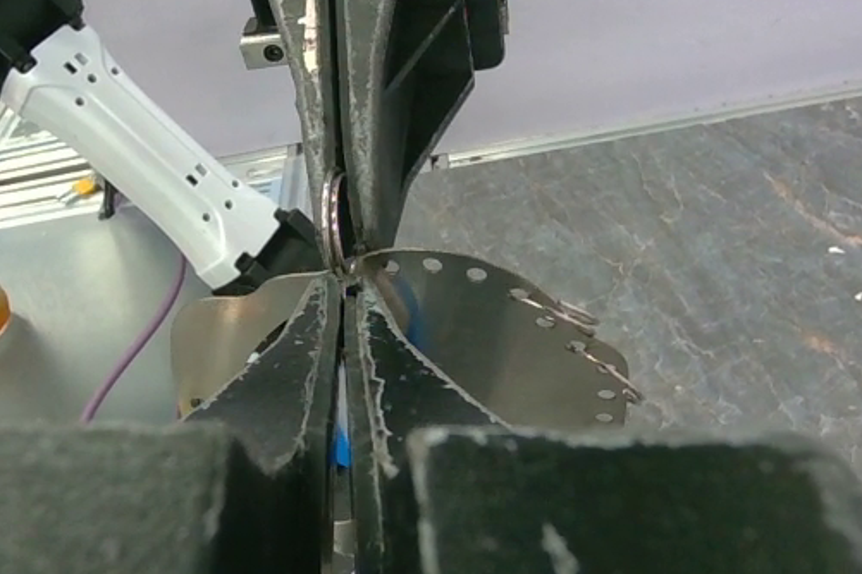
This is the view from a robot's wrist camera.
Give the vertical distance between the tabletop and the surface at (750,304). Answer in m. 0.000 m
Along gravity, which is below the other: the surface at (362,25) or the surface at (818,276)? the surface at (818,276)
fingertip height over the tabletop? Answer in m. 0.379 m
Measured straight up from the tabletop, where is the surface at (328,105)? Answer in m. 0.402 m
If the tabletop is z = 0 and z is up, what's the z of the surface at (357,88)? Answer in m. 0.404 m
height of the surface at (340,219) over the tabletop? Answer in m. 0.387 m
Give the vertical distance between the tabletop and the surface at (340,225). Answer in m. 0.386 m
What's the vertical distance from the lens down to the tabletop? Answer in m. 0.488 m
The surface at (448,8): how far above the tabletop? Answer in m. 0.395 m
